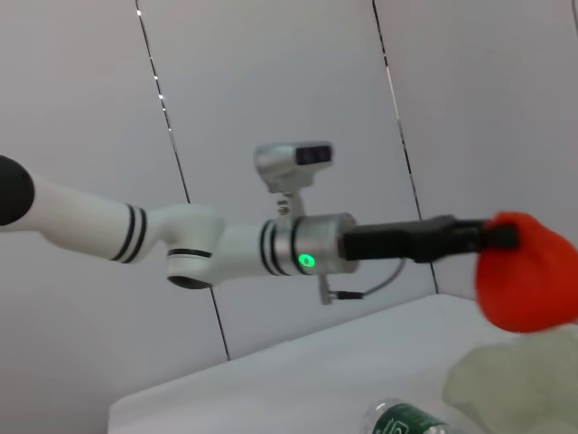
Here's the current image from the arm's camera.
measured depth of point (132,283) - 88.4 cm.
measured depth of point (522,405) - 51.6 cm.
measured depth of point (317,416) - 62.6 cm.
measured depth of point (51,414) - 85.4 cm.
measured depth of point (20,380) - 84.2 cm.
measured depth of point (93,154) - 86.3 cm.
